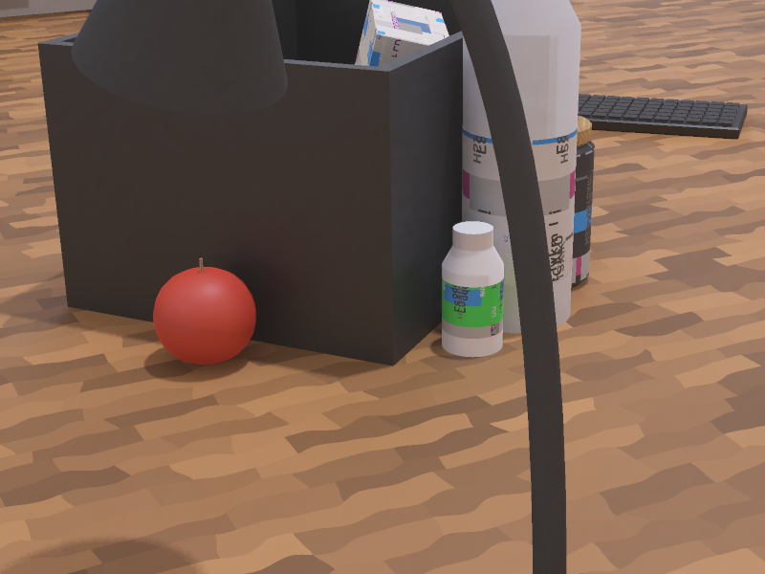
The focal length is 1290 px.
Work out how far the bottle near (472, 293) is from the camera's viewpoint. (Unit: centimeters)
95.0cm

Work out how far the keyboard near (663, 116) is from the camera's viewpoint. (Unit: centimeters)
158.4cm

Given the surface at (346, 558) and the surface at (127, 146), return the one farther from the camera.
The surface at (127, 146)

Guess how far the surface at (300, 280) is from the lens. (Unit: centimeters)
96.6cm

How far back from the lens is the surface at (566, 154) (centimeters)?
97.2cm

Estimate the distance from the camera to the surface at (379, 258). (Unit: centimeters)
93.0cm

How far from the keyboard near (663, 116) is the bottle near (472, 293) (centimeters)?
72.5cm

